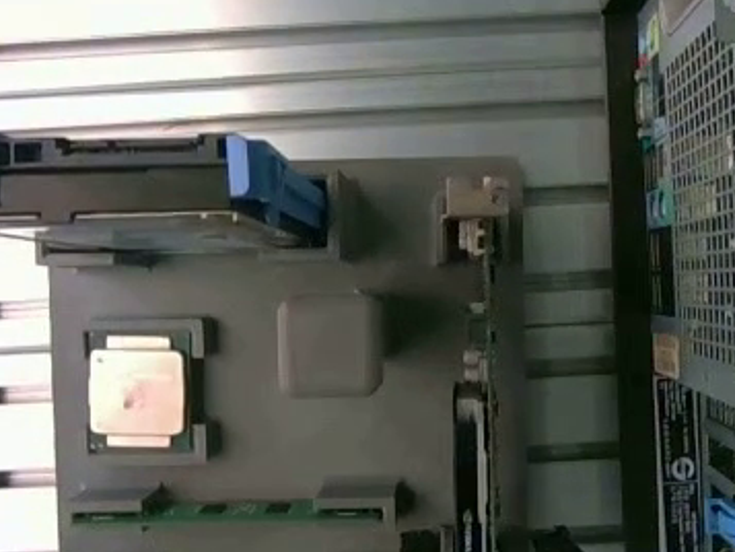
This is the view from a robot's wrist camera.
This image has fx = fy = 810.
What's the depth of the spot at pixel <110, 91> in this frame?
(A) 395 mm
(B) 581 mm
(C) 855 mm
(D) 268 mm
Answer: A
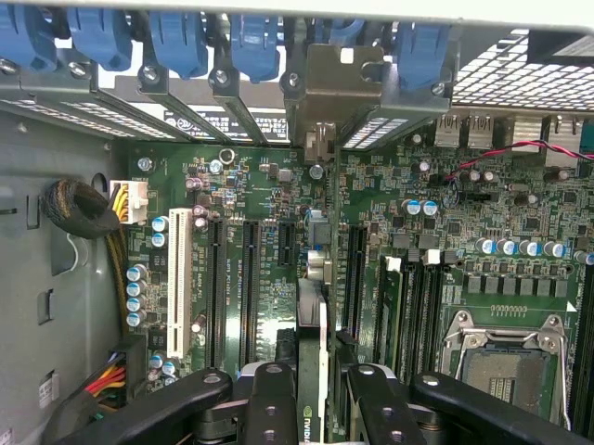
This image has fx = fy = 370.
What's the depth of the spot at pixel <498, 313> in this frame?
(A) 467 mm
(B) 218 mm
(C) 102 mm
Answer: B
